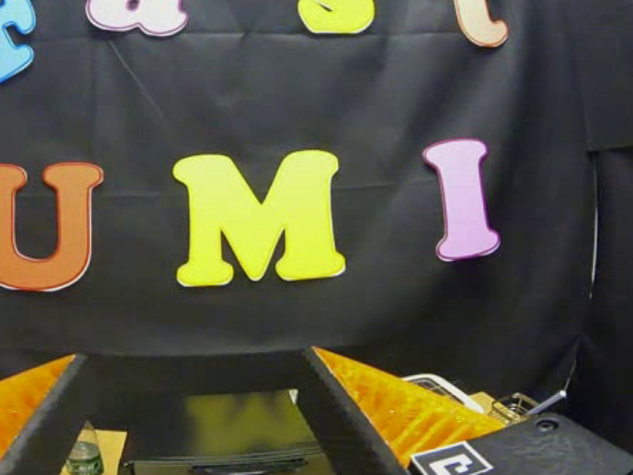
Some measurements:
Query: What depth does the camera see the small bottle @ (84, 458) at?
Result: 48.5 cm
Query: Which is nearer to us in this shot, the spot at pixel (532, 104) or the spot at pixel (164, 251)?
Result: the spot at pixel (164, 251)
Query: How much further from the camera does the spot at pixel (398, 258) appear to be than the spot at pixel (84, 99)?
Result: 19.4 cm
